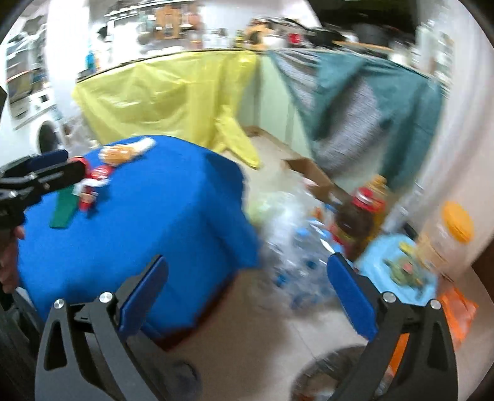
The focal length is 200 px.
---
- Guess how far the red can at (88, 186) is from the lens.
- It's 27 cm away.
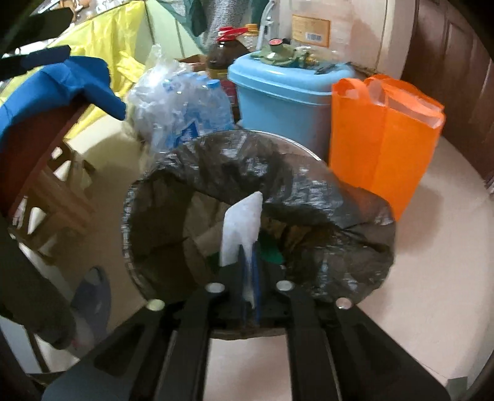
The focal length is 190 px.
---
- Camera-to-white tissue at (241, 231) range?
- About 12 cm from the camera.
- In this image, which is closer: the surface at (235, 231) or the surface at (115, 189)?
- The nearer one is the surface at (235, 231).
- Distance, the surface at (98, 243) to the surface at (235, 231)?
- Close to 52 cm.
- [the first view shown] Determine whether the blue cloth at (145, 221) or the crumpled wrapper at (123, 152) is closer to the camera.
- The blue cloth is closest.
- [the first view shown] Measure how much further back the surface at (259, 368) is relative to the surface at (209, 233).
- 12 cm behind.
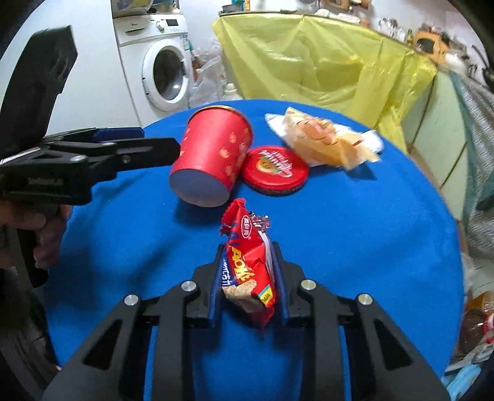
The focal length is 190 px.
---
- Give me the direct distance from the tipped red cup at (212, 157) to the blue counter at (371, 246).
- 15 cm
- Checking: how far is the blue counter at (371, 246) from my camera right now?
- Close to 14 cm.
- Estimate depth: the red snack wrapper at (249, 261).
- Its depth is about 10 cm.
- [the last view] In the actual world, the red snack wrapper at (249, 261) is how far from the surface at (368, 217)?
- Somewhere around 13 cm.
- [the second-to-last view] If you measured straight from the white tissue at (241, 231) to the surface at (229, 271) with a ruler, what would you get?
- Straight line: 3 cm.
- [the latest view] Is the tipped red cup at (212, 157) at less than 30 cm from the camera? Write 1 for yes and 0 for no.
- 1
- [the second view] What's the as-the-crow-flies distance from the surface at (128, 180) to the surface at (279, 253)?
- roughly 52 cm
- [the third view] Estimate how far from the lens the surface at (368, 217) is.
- Looks like 15 cm.
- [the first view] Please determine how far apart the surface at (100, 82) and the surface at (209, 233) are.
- About 131 cm.
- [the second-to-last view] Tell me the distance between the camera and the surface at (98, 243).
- 42 cm or so.
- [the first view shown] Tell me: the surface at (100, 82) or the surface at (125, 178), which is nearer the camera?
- Pretty sure it's the surface at (125, 178).
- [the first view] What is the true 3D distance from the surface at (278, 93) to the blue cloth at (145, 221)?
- Around 125 cm.
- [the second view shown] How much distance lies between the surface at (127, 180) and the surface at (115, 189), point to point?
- About 6 cm.
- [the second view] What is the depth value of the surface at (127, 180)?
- That's 53 cm.
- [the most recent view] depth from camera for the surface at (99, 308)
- Approximately 10 cm.
